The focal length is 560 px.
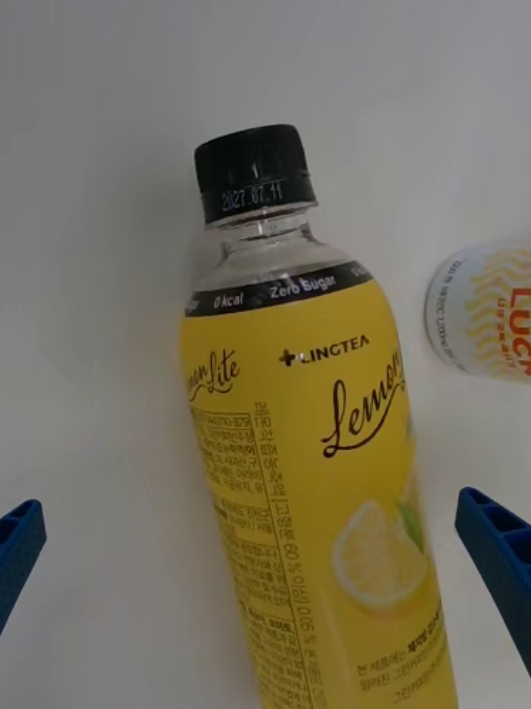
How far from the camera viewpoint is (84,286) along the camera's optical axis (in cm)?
17.1

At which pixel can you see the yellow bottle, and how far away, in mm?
(309, 506), 142 mm

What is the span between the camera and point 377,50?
207mm

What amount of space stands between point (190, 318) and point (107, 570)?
0.305 ft

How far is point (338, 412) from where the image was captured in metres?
0.138

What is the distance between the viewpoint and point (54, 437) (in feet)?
0.563

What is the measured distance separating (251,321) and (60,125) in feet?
0.288

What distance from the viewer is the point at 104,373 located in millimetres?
176

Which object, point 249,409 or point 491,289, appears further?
point 491,289

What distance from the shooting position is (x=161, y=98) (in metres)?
0.175

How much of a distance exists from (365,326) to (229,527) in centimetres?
6.8

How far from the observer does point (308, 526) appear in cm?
14.3

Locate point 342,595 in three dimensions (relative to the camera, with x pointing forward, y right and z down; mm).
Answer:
(146, 20, 63)

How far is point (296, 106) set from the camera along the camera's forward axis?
195mm

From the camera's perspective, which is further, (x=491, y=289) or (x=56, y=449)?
(x=491, y=289)

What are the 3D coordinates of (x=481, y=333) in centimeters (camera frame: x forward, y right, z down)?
(19.8, 7.6, -0.7)

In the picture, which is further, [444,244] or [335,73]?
[444,244]

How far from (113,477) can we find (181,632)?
0.063m
